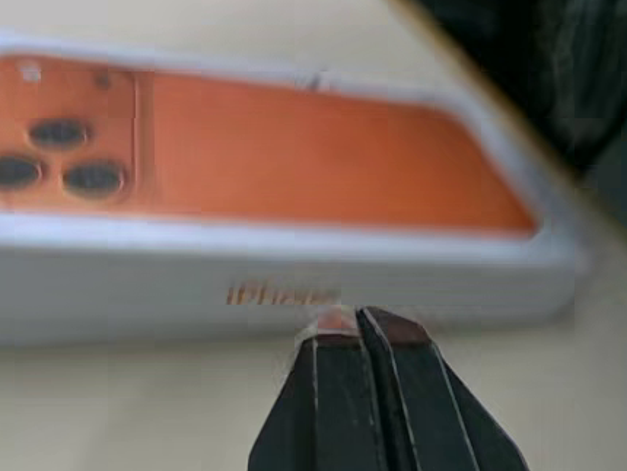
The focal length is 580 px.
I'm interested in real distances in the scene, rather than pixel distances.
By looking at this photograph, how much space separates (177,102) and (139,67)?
19 millimetres

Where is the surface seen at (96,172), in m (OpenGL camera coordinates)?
(-0.050, 0.014, -0.133)

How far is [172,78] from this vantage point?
17.1 cm

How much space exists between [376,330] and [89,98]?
4.42 inches

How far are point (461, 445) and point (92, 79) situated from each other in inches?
5.51

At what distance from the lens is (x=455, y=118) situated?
8.11 inches

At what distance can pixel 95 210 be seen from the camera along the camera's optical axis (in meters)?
0.13

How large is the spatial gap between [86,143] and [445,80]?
0.20m

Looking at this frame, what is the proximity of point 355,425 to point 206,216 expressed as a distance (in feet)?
0.26

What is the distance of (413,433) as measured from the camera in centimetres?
6.2

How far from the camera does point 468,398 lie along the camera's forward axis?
0.07 m

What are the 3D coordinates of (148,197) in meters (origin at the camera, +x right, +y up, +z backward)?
(-0.038, 0.009, -0.133)

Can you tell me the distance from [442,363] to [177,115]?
112mm

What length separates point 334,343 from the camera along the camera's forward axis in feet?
0.25

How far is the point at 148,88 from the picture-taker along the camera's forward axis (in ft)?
0.54

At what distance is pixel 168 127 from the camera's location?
0.504 ft

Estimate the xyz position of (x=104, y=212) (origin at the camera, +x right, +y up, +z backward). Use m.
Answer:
(-0.046, 0.005, -0.126)

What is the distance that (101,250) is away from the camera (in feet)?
0.39
